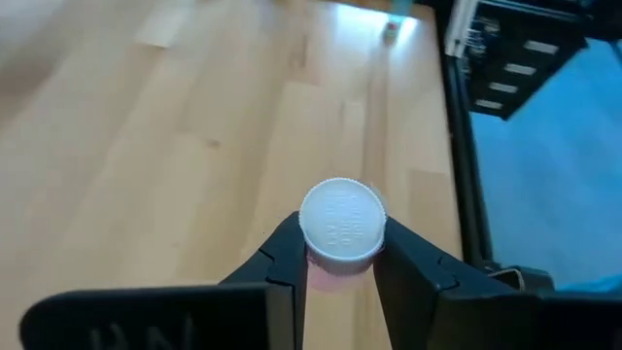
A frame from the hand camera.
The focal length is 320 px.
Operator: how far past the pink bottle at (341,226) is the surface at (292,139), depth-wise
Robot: 22.7 centimeters
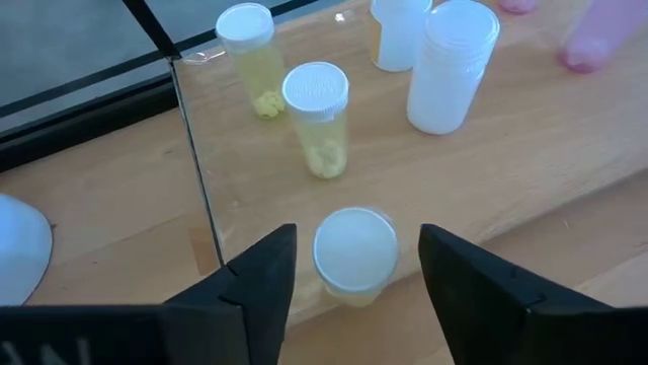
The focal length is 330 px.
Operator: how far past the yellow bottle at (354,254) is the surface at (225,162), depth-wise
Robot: 9.1 centimeters
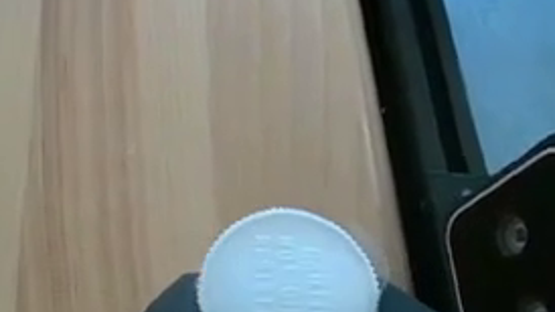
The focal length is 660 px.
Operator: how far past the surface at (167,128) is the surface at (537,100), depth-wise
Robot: 117.8 centimeters
